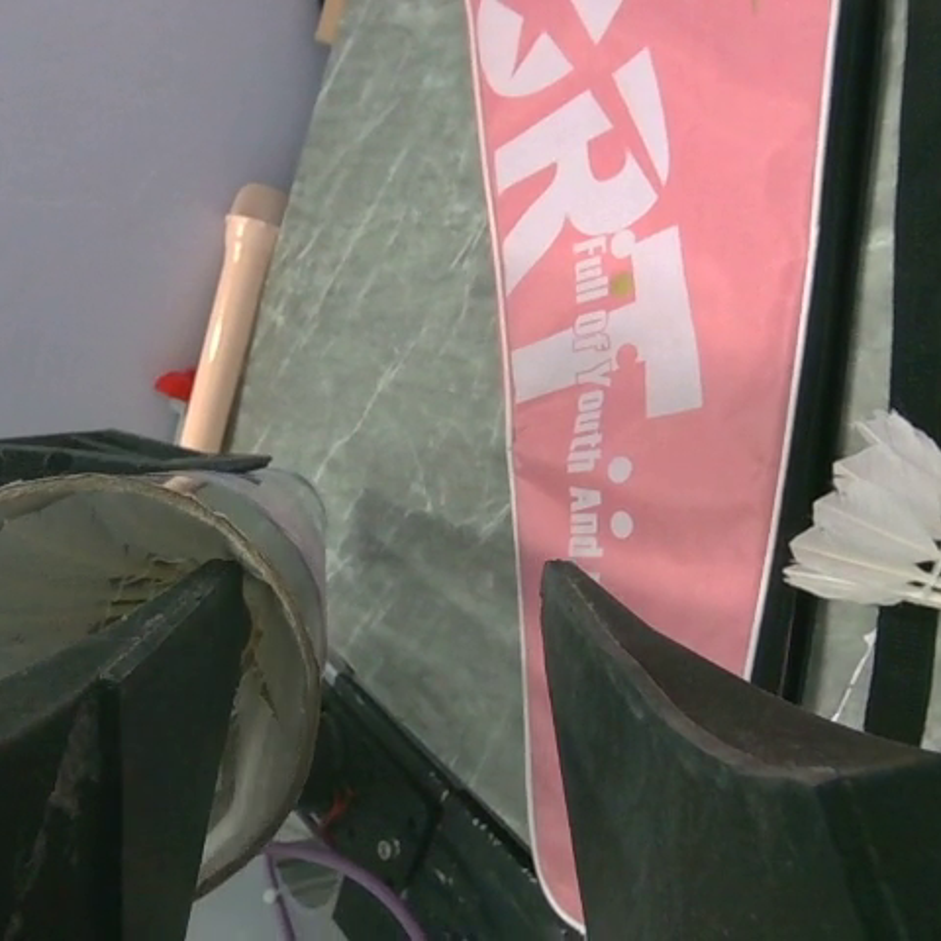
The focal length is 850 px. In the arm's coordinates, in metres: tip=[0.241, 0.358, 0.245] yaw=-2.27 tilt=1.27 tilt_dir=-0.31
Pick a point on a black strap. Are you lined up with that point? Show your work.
Black strap: pixel (902, 665)
Spot straight below the gripper: (870, 609)
Offset right in the picture ≈ -0.007 m (measured parallel to the ground, though from here the point appears right of the landing spot)
Offset up in the picture ≈ -0.018 m
Picture right, in the arm's axes = (cos(yaw), sin(yaw)) = (cos(-2.27), sin(-2.27)) = (-0.644, -0.765)
Picture up, in the arm's axes = (-sin(yaw), cos(yaw)) = (0.765, -0.644)
Move = offset right × picture right + offset up × picture up = -0.007 × (-0.644, -0.765) + (-0.018) × (0.765, -0.644) = (-0.009, 0.017) m
Goal = tip + move = (0.241, 0.358) + (-0.009, 0.017) = (0.232, 0.375) m
Distance to move = √((-0.009)² + 0.017²) = 0.019 m
Lined up (within 0.02 m)? 0.019 < 0.02, so yes
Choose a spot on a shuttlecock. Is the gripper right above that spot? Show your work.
Shuttlecock: pixel (908, 540)
Spot straight below the gripper: (870, 609)
Offset right in the picture ≈ 0.017 m
Offset up in the picture ≈ 0.020 m
Picture right, in the arm's axes = (cos(yaw), sin(yaw)) = (cos(-2.27), sin(-2.27)) = (-0.644, -0.765)
Picture up, in the arm's axes = (-sin(yaw), cos(yaw)) = (0.765, -0.644)
Move = offset right × picture right + offset up × picture up = 0.017 × (-0.644, -0.765) + 0.020 × (0.765, -0.644) = (0.004, -0.026) m
Goal = tip + move = (0.241, 0.358) + (0.004, -0.026) = (0.245, 0.332) m
Distance to move = √(0.004² + (-0.026)²) = 0.026 m
Lined up (within 0.02 m)? 0.026 ≥ 0.02, so no
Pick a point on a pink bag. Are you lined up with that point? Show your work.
Pink bag: pixel (649, 97)
Spot straight below the gripper: (870, 609)
Offset right in the picture ≈ -0.078 m
Offset up in the picture ≈ 0.235 m
Picture right, in the arm's axes = (cos(yaw), sin(yaw)) = (cos(-2.27), sin(-2.27)) = (-0.644, -0.765)
Picture up, in the arm's axes = (-sin(yaw), cos(yaw)) = (0.765, -0.644)
Move = offset right × picture right + offset up × picture up = -0.078 × (-0.644, -0.765) + 0.235 × (0.765, -0.644) = (0.230, -0.092) m
Goal = tip + move = (0.241, 0.358) + (0.230, -0.092) = (0.471, 0.266) m
Distance to move = √(0.230² + (-0.092)²) = 0.248 m
Lined up (within 0.02 m)? 0.248 ≥ 0.02, so no
